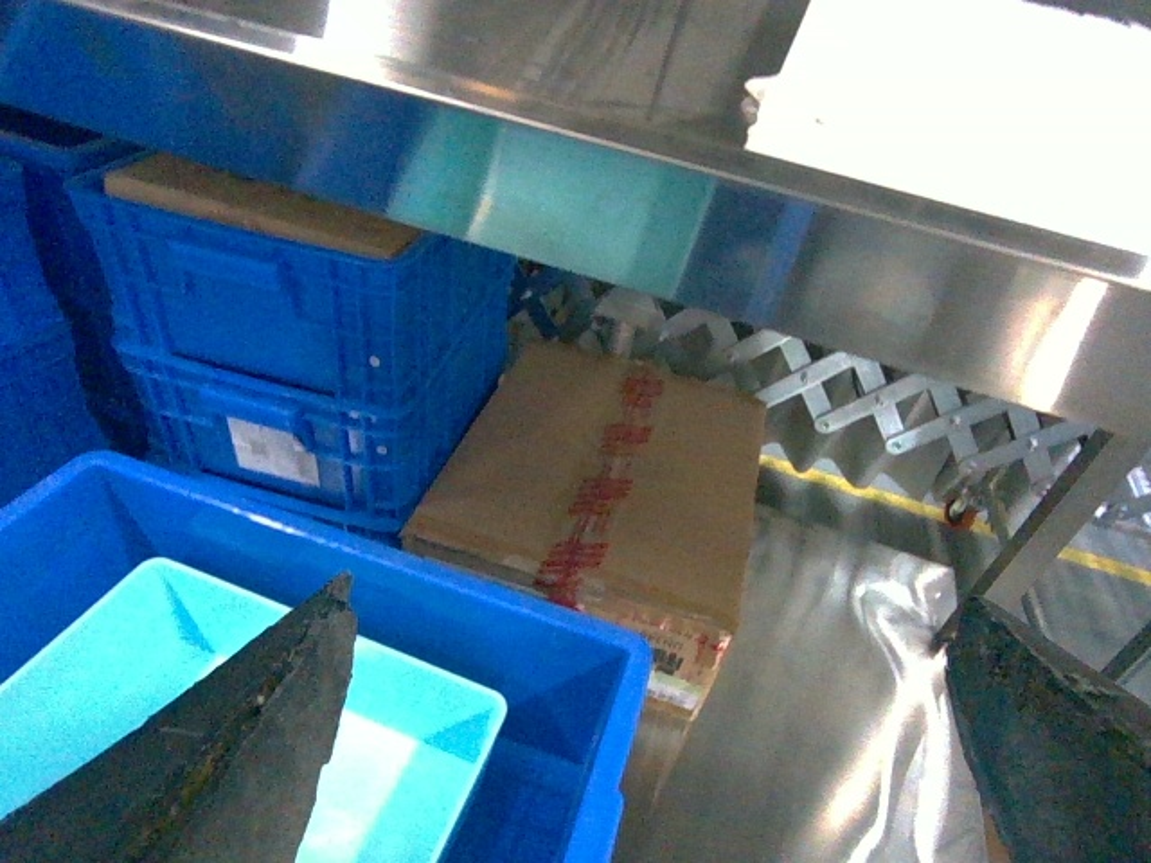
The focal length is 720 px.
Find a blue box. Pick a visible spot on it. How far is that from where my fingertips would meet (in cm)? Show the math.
Where the fingertips would meet: at (652, 608), depth: about 10.1 cm
Blue box: at (342, 462), depth: about 76.0 cm
Forward = object depth - fingertip depth = 76.0 - 10.1 = 65.9 cm
Right of the fingertips: about -26.9 cm
Down from the fingertips: about -0.5 cm
Straight-line distance = sqrt(forward^2 + right^2 + down^2) = sqrt(65.9^2 + (-26.9)^2 + (-0.5)^2) = 71.2 cm
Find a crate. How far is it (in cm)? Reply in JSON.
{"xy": [569, 673], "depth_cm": 53.7}
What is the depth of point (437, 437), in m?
0.86
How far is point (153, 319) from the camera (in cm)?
69.7
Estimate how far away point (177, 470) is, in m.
0.82
